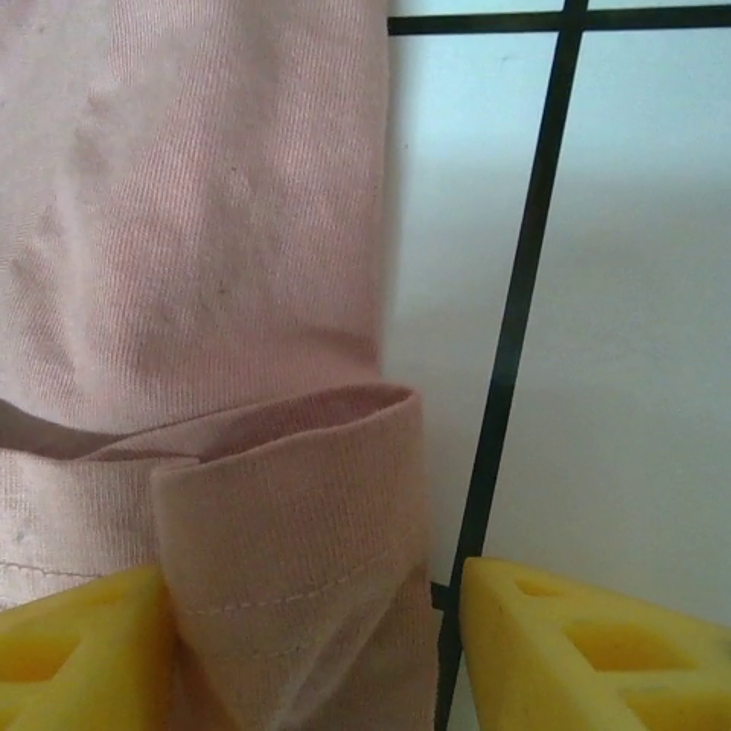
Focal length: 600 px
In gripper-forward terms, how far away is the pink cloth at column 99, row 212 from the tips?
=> 2 in along the approach axis.
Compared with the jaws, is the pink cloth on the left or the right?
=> That's left.
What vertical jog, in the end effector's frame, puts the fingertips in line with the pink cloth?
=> You need 2 in up.
